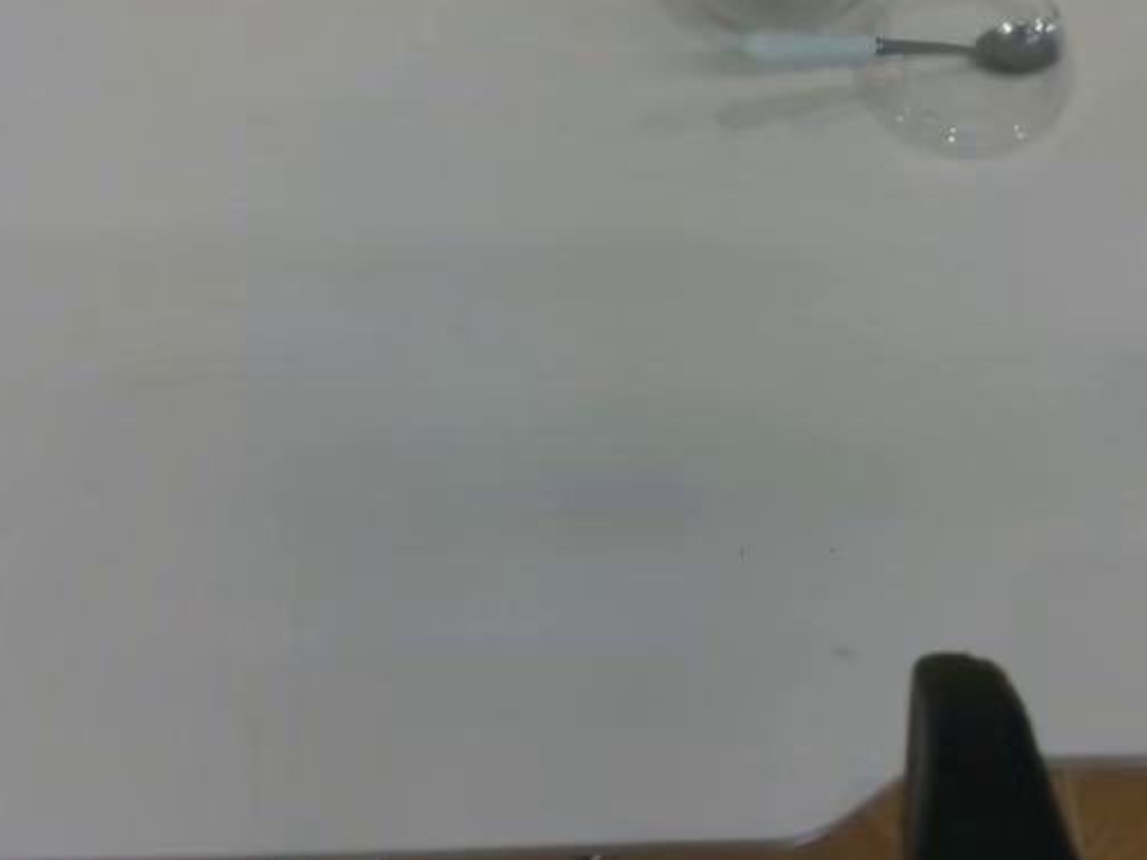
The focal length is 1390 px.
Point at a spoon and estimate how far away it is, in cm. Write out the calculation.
Position in the image: (1015, 46)
Edges: (751, 59), (1061, 44)
Apparent size = √((1061 − 751)² + (59 − 44)²) = 310 px
True size ≈ 13.0 cm
Depth = focal length × true size ÷ apparent size = 1390 × 13.0 ÷ 310 = 58.3 cm
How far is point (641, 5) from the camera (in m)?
0.589
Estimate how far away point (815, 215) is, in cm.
55.2
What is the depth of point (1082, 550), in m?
0.499
